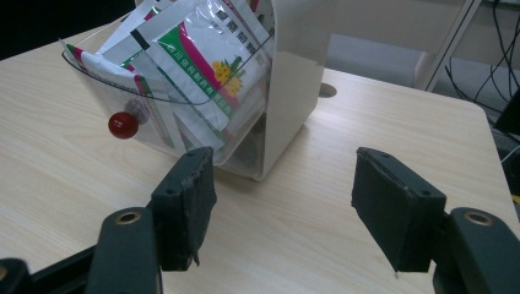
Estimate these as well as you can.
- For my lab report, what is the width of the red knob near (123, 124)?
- 1.7 cm
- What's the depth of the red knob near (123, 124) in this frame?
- 16.2 cm
